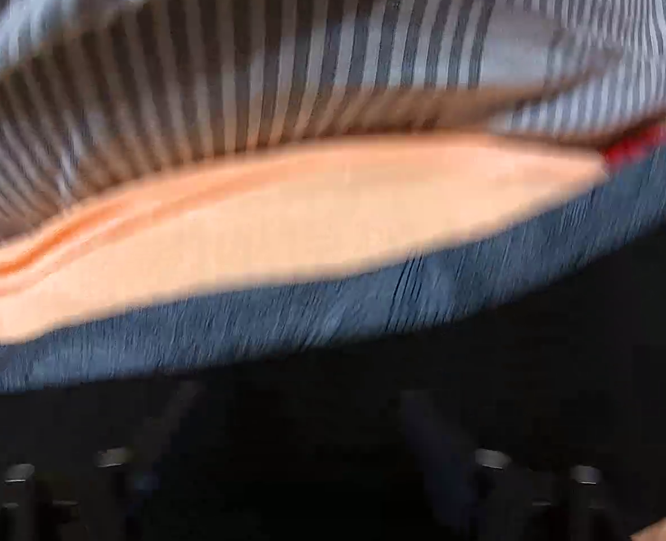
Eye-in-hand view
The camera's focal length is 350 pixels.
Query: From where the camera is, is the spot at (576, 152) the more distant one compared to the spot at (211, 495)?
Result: Yes
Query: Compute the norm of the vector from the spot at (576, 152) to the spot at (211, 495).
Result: Straight-line distance, the spot at (576, 152) to the spot at (211, 495): 33 centimetres.
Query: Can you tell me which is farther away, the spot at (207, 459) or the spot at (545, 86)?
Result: Of the spot at (207, 459) and the spot at (545, 86), the one farther from the camera is the spot at (545, 86).
